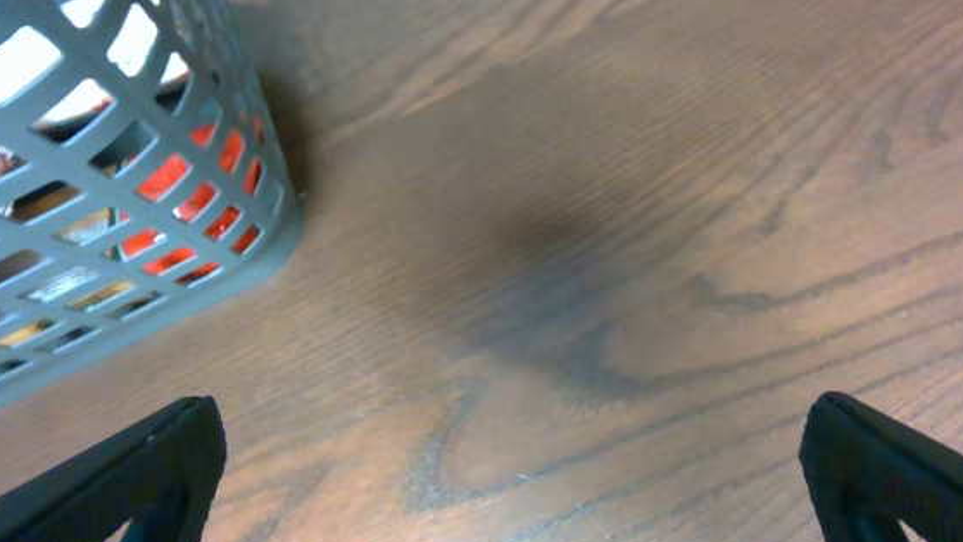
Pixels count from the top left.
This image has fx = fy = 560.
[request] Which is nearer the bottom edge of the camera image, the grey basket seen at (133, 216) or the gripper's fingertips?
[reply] the gripper's fingertips
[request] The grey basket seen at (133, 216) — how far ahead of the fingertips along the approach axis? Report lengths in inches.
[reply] 5.2
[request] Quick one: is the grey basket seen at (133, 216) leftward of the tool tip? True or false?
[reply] true
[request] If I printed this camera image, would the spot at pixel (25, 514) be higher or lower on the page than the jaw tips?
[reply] lower
